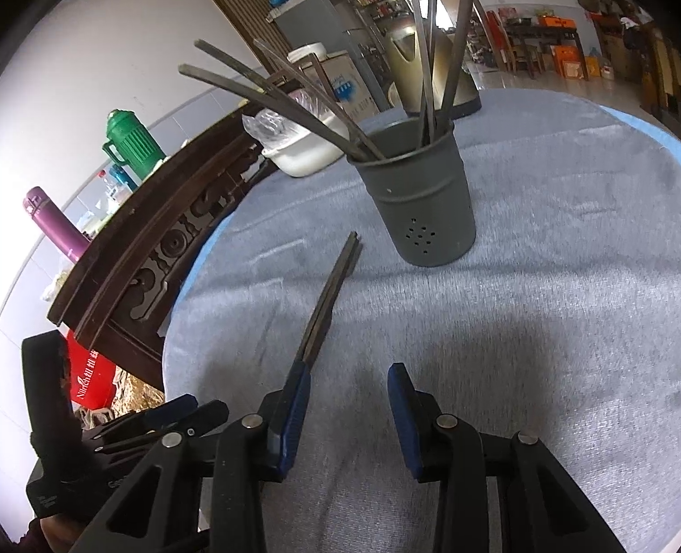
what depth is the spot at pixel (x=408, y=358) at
The spot at pixel (x=408, y=358) sits 17.2cm from the camera.
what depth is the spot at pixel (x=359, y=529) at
The spot at pixel (x=359, y=529) sits 10.8cm from the camera.
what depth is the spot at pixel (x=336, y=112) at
The spot at pixel (x=336, y=112) sits 18.8cm from the camera.
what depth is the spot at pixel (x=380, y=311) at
The spot at pixel (x=380, y=311) sits 20.9cm from the camera.
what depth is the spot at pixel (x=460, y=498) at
The spot at pixel (x=460, y=498) sits 4.3cm from the camera.
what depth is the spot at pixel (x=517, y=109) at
The spot at pixel (x=517, y=109) sits 34.3cm from the camera.
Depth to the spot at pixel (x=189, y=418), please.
In this image, the depth of the spot at pixel (x=189, y=418) is roughly 14.8cm.
